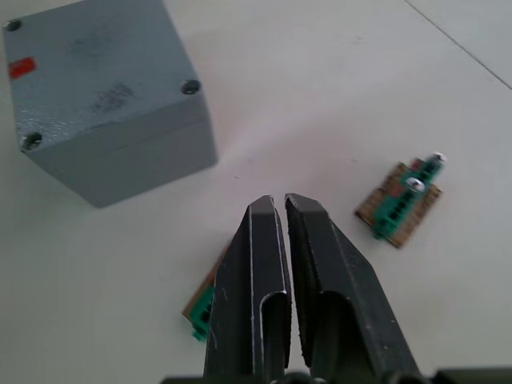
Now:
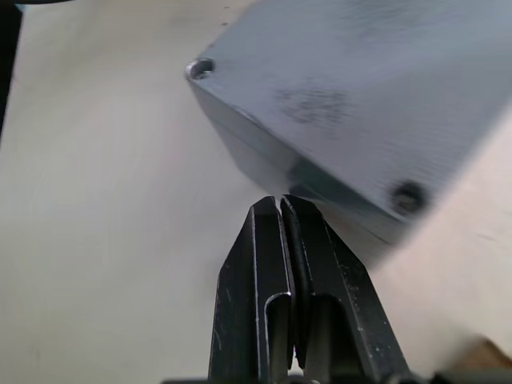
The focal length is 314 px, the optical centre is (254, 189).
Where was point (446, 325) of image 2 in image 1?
[210, 226]
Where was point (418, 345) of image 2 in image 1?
[193, 242]
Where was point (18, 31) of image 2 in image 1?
out of view
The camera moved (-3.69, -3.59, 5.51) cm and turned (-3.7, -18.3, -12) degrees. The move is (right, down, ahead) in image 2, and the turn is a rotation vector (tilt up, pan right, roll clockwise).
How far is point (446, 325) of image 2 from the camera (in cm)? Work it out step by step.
Match in image 1: (210, 226)
Lens distortion: small
With the camera's turn undone = (210, 226) rotated by (3.7, 18.3, 12) degrees = (306, 206)
Parallax in x = 306 - 446 = -140 px
Pixels from centre = 306 - 254 = 52 px
Depth = (focal length * move right - pixels from centre * move ahead) / parallax = (314 * (-3.69) - 52 * 5.51) / (-140) = (-1158.66 - 286.52) / (-140) = -1445.18 / (-140) = 10.3 cm
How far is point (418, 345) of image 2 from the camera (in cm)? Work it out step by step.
Match in image 1: (193, 242)
Lens distortion: small
With the camera's turn undone = (193, 242) rotated by (3.7, 18.3, 12) degrees = (286, 218)
Parallax in x = 286 - 418 = -132 px
Pixels from centre = 286 - 254 = 32 px
Depth = (focal length * move right - pixels from centre * move ahead) / parallax = (314 * (-3.69) - 32 * 5.51) / (-132) = (-1158.66 - 176.32) / (-132) = -1334.98 / (-132) = 10.1 cm
